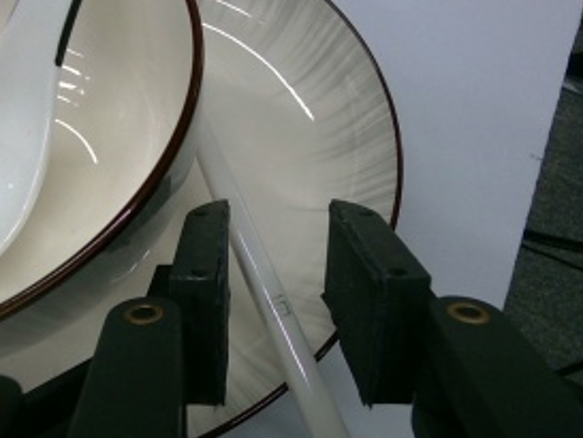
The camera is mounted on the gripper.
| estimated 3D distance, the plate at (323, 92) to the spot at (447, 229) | 6.2cm. |
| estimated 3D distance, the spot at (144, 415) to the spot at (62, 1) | 9.1cm. |
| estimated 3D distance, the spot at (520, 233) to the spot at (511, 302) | 75.0cm. |
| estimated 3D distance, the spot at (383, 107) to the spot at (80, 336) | 10.7cm. |
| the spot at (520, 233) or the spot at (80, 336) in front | The spot at (80, 336). |
